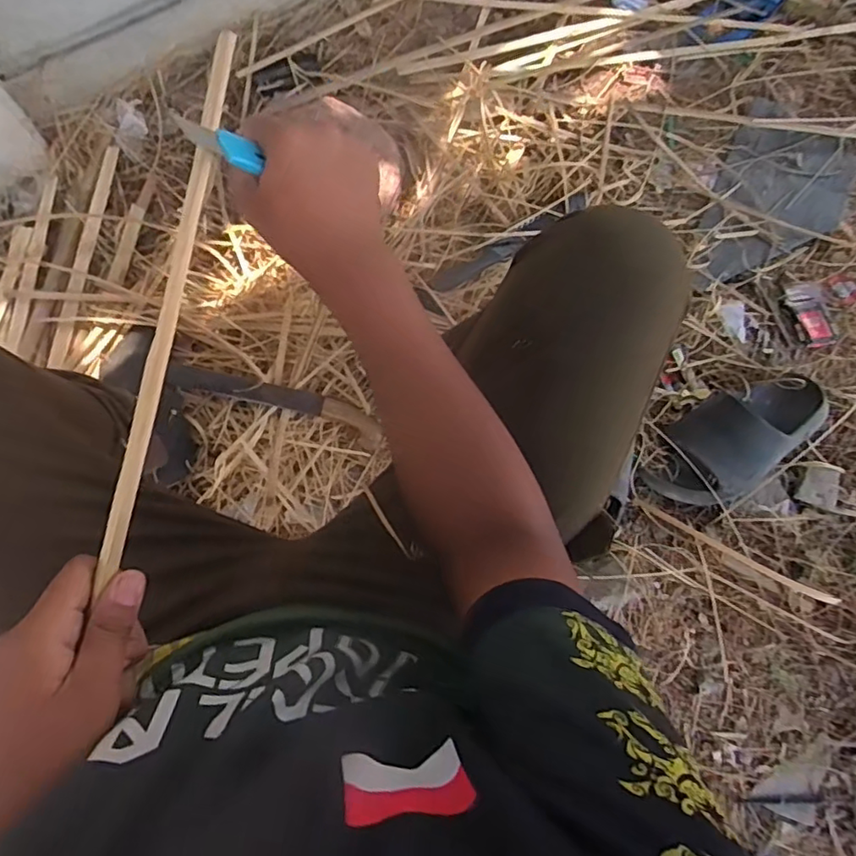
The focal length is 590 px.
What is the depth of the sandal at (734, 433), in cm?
79.3
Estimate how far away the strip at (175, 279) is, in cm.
34.4
